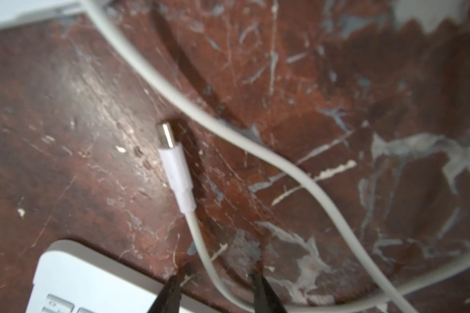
**does the gripper need to shift right to line up with the connector @ 171,153
Write 1 for yes and 0 for no.**
0

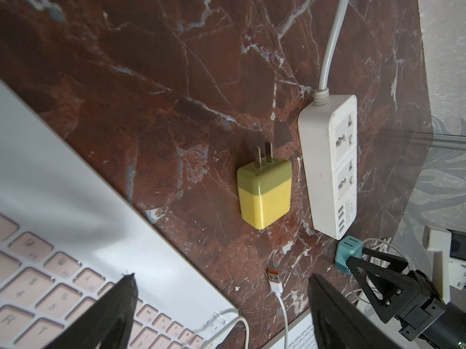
**does the gripper need to shift right to line up with the power strip @ 326,122
Write 1 for yes and 0 for no.**
1

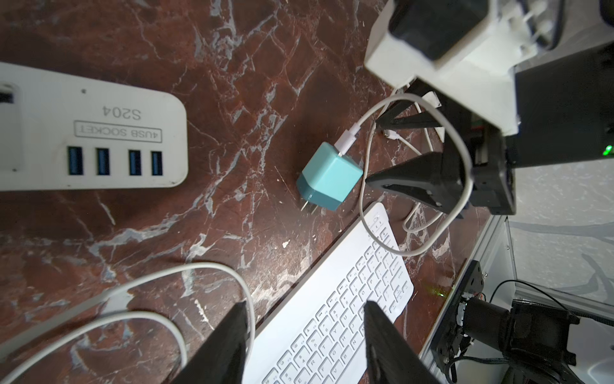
**does the gripper need to shift right to line up with the teal charger block @ 331,173
Write 1 for yes and 0 for no.**
1

